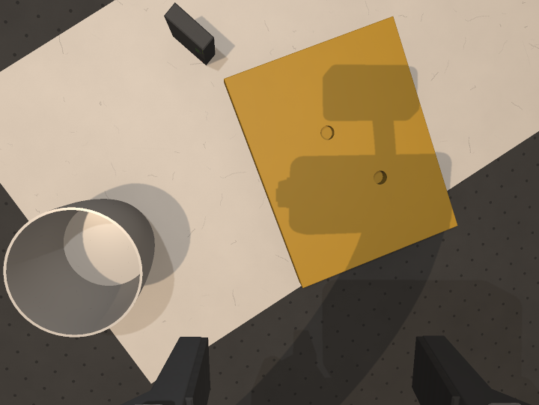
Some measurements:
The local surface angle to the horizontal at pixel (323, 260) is 0 deg.
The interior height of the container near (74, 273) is 0.08 m.
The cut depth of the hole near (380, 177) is 0.01 m.
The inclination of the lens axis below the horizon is 80 deg.
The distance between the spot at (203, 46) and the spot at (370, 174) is 0.16 m.
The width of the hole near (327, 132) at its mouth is 0.01 m.
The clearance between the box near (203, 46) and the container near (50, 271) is 0.12 m.
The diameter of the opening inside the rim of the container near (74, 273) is 0.08 m.
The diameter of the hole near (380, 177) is 0.01 m.
